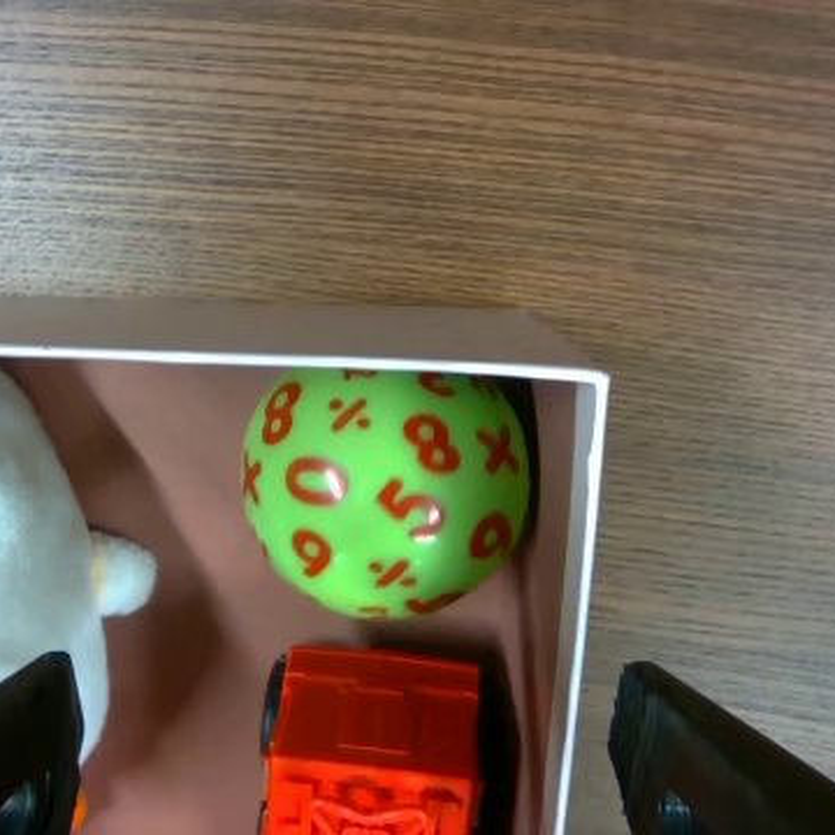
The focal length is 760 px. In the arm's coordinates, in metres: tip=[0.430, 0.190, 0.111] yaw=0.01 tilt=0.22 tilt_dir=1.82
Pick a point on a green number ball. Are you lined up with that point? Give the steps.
Green number ball: pixel (390, 465)
Going straight down, the gripper lands at: (375, 534)
Offset right in the image: about 0.003 m
Offset up in the image: about 0.014 m
Image right, in the arm's axes = (cos(yaw), sin(yaw)) = (cos(0.01), sin(0.01)) = (1.000, 0.010)
Image up, in the arm's axes = (-sin(yaw), cos(yaw)) = (-0.010, 1.000)
Move = offset right * image right + offset up * image up = 0.003 * (1.000, 0.010) + 0.014 * (-0.010, 1.000) = (0.003, 0.014) m
New position = tip + move = (0.430, 0.190) + (0.003, 0.014) = (0.433, 0.204) m
Distance to move = sqrt(0.003^2 + 0.014^2) = 0.014 m
Lined up (within 0.02 m)? 0.014 < 0.02, so yes
